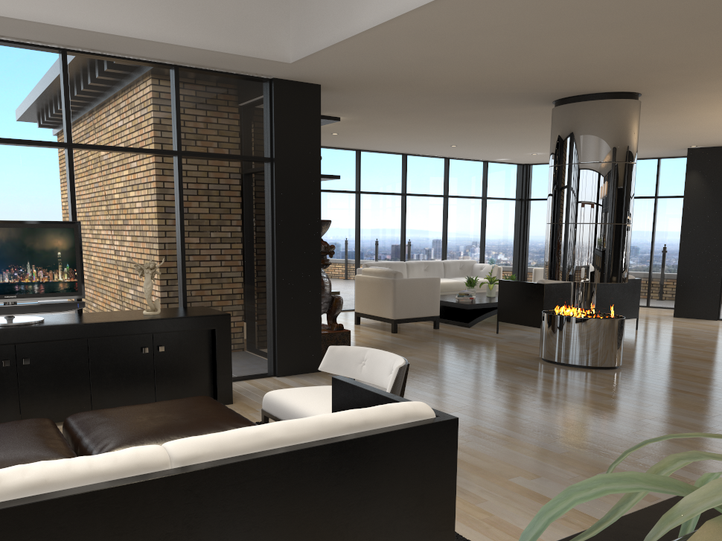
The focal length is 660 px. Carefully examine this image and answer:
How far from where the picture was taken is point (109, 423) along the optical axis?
3.12 metres

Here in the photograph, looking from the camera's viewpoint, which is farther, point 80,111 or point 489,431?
point 80,111

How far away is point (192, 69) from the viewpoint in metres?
5.71

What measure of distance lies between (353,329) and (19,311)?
5226 mm

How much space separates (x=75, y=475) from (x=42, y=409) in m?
3.29

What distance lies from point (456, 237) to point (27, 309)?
360 inches

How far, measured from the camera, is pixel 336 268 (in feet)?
37.1

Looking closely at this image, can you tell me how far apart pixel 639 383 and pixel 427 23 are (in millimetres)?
3804

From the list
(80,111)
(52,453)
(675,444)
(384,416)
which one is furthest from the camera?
(80,111)

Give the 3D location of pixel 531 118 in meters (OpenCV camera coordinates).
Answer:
(2.05, -1.81, 8.10)

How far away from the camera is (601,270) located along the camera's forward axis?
21.7ft

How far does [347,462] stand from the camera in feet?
6.74

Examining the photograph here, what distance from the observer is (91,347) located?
473 cm

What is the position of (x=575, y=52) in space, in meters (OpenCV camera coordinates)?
(1.62, -1.63, 5.12)

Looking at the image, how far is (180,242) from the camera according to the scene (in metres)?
5.71

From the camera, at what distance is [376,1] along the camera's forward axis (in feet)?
14.8

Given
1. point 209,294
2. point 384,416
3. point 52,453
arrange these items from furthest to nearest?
point 209,294, point 52,453, point 384,416

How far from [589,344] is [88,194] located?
4.91 meters

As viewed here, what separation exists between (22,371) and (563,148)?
5.33 metres

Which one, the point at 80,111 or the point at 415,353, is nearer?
the point at 80,111

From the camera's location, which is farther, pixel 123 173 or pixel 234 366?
pixel 234 366

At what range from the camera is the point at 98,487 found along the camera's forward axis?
165 centimetres

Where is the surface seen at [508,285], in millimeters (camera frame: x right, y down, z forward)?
(1980, 203, 8809)
